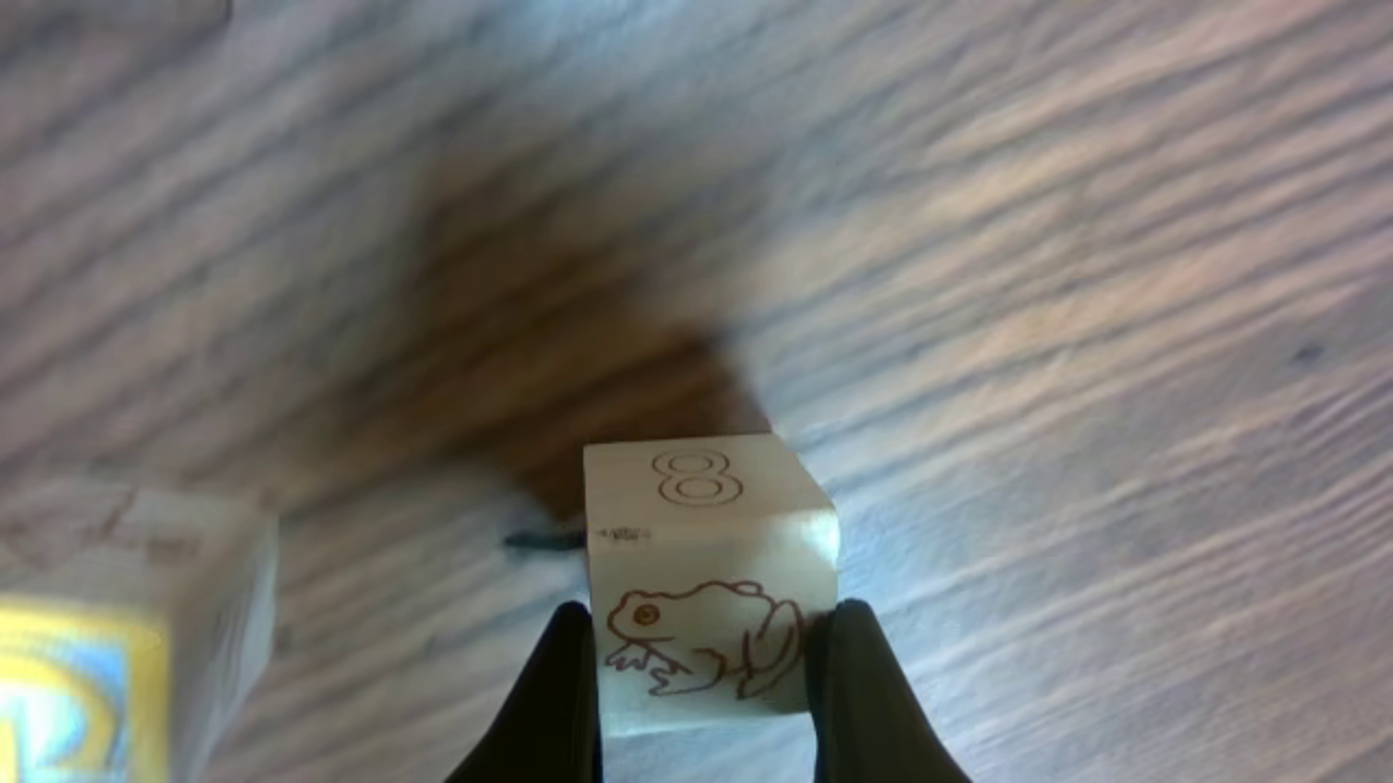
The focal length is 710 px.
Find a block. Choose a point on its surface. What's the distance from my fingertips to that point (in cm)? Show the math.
Where the fingertips would meet: pixel (692, 643), depth ≈ 9.5 cm
Block: pixel (712, 540), depth ≈ 8.7 cm
Forward = object depth - fingertip depth = 8.7 - 9.5 = -0.8 cm
Right of the fingertips ≈ 0.3 cm
Down from the fingertips ≈ -1.6 cm
Distance = √(forward² + right² + down²) = √((-0.8)² + 0.3² + (-1.6)²) = 1.8 cm
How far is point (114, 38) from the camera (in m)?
0.084
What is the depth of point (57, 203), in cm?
8.8
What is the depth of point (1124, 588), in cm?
13.5
